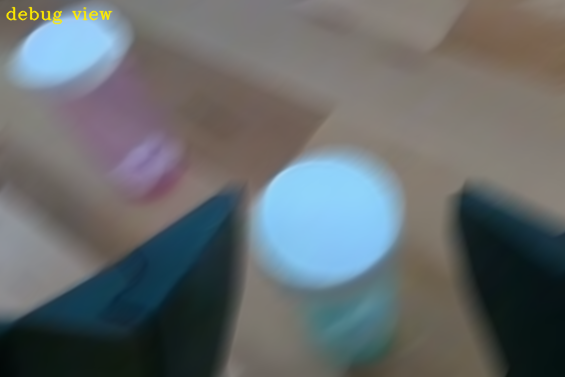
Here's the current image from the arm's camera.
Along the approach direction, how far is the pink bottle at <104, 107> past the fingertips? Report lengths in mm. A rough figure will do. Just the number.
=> 37
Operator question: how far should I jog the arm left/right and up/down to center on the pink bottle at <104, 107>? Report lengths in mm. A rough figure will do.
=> 65 left / 9 up
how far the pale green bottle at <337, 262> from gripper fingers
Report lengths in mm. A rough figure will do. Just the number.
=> 20
